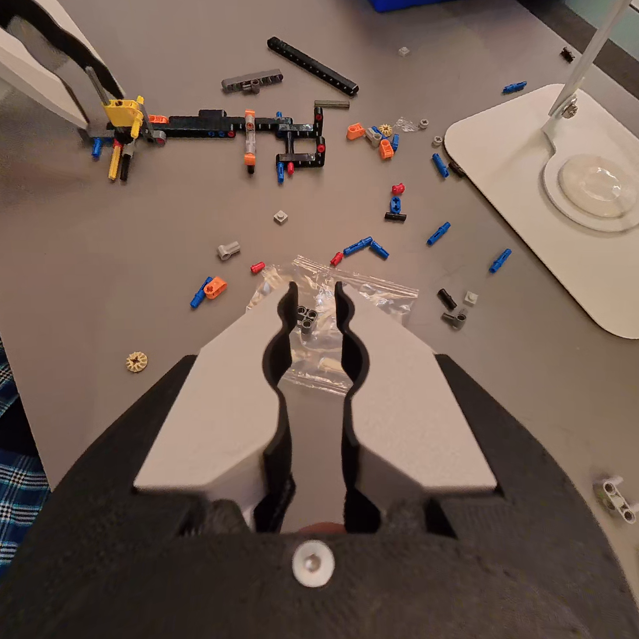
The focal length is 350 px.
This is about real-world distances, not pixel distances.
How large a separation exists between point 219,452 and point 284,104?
33.0cm

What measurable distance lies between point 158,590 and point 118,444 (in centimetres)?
3.2

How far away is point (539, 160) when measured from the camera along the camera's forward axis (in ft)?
1.003

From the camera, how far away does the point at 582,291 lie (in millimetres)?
261

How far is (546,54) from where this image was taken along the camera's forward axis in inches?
14.33

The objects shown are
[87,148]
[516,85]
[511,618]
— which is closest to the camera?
[511,618]

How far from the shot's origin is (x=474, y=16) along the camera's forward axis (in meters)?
0.379

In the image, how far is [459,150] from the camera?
0.999 ft

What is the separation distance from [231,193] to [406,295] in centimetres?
15.7

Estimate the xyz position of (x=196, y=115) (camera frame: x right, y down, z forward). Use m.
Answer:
(-0.106, -0.176, 0.304)

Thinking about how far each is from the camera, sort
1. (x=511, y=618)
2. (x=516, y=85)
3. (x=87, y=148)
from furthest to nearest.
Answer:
(x=516, y=85)
(x=87, y=148)
(x=511, y=618)

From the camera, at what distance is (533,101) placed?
1.089ft

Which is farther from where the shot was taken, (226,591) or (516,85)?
(516,85)

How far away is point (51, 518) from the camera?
0.058 m

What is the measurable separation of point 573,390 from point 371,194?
20.2 cm

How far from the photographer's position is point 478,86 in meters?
0.340

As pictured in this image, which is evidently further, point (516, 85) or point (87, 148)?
point (516, 85)

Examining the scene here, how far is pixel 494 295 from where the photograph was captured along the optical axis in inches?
10.19

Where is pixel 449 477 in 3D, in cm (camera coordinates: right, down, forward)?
(2.4, 2.9, 6.5)

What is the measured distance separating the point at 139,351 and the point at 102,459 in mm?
177

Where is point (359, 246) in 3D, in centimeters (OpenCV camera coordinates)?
(3.0, -5.5, 26.2)

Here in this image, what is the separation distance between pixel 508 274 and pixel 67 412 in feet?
1.025
